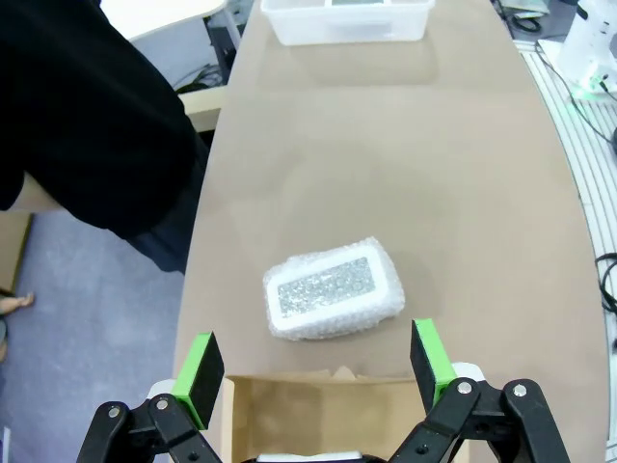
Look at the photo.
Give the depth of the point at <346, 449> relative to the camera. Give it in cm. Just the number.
35.8
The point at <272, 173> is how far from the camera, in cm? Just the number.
52.6
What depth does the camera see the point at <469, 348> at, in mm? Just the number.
383
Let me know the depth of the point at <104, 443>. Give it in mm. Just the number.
72
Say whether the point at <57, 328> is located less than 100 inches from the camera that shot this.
Yes.
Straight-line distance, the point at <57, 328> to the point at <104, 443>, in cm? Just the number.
209.0
